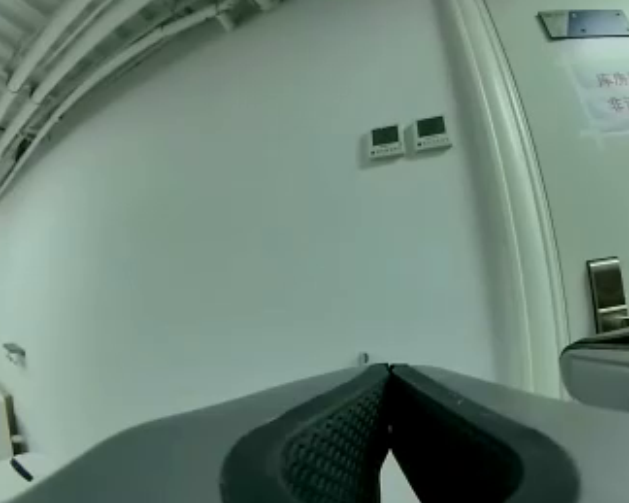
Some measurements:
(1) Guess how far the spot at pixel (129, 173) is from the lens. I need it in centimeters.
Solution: about 122.7 cm
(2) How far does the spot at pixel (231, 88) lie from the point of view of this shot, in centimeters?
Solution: about 101.4 cm
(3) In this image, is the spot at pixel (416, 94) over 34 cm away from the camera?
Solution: yes
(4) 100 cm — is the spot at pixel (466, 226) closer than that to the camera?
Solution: yes
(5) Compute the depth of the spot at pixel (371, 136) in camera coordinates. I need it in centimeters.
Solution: about 71.3 cm
